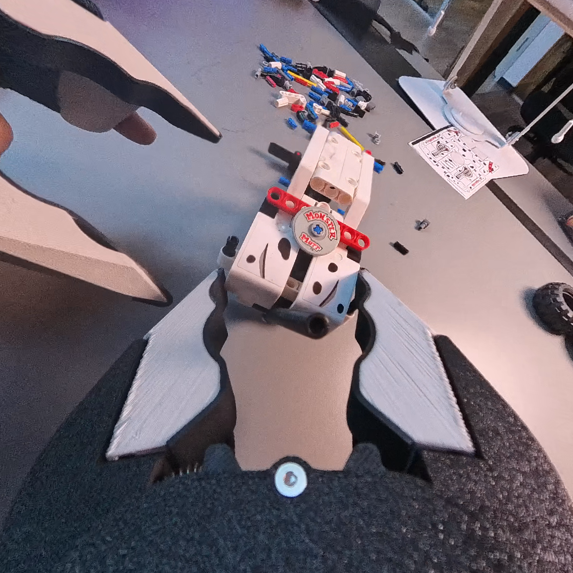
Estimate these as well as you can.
How far from the camera would you say the spot at pixel (x=143, y=381) is? No need to be exact. Use a full sentence.
The distance from the camera to the spot at pixel (x=143, y=381) comes out to 0.08 m.
Which is the more distant of the spot at pixel (x=560, y=15) and the spot at pixel (x=12, y=45)? Use a full sentence.
Of the spot at pixel (x=560, y=15) and the spot at pixel (x=12, y=45), the one sitting further away is the spot at pixel (x=560, y=15).
Going by depth from the camera, is the spot at pixel (x=66, y=36) the nearer one relative to the spot at pixel (x=481, y=238)? Write 1 for yes and 0 for no.
1
nearer the camera? the spot at pixel (x=78, y=409) or the spot at pixel (x=165, y=0)
Use a full sentence.
Looking at the spot at pixel (x=78, y=409) and the spot at pixel (x=165, y=0), what sits nearer the lens is the spot at pixel (x=78, y=409).
Judging from the image, how far is the spot at pixel (x=143, y=381) from the spot at pixel (x=12, y=45)? No need to be exact. Use a full sentence.
From the spot at pixel (x=143, y=381) to the spot at pixel (x=12, y=45) it is 0.14 m.
